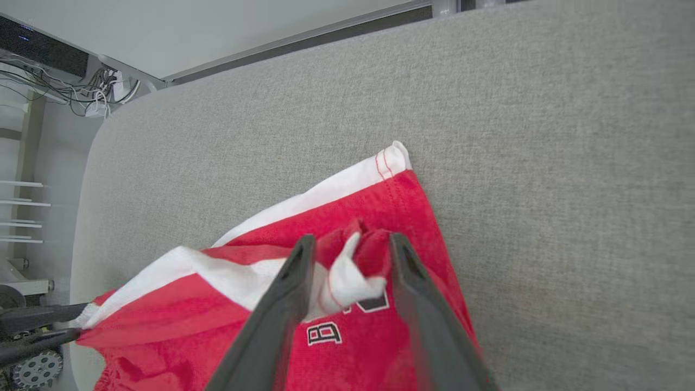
Q: How much distance lies between the spot at 114,30 and the spot at 555,203, point to point (cm)?
A: 100.4
Q: quick check: the spot at 114,30 or the spot at 542,60 closer to cam?
A: spot at 542,60
Q: How far does the spot at 45,211 lie from the point of view of this shot (cm)?
A: 160.9
Q: How far back from the lens is the spot at 618,330 (cm)?
A: 10.0
Q: What's the camera's distance to the spot at 313,178 (cm)?
A: 18.6
Q: Looking at this photo, what's the depth of the spot at 555,203 (cm)?
A: 11.7
